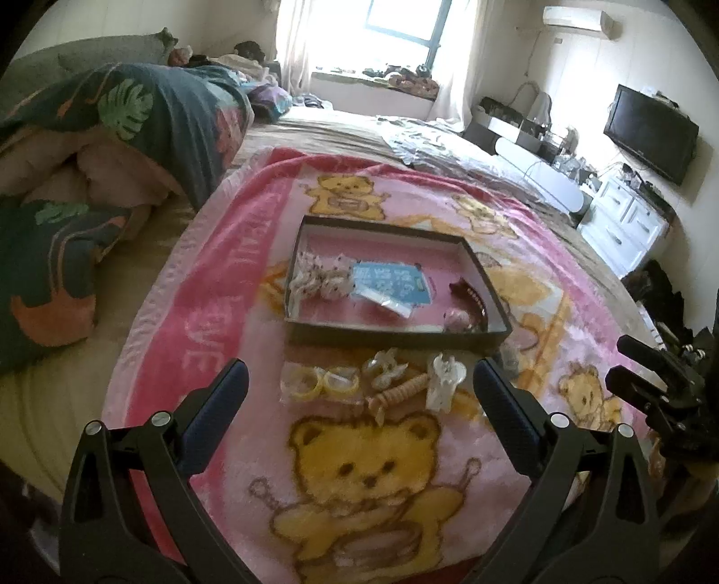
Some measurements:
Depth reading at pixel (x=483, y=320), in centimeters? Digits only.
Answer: 36.9
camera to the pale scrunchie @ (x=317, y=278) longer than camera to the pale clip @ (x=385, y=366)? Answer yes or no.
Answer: Yes
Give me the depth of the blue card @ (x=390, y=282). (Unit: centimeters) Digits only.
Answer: 41.3
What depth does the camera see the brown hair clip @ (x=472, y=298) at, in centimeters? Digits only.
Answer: 39.4
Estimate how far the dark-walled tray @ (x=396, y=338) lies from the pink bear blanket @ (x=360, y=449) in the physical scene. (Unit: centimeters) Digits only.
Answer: 13.3
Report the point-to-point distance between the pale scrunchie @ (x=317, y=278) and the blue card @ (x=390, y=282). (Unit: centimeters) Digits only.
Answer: 11.5
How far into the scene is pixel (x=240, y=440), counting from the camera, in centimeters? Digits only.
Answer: 21.4
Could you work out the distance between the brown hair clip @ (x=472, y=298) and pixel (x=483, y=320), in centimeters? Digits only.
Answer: 4.1
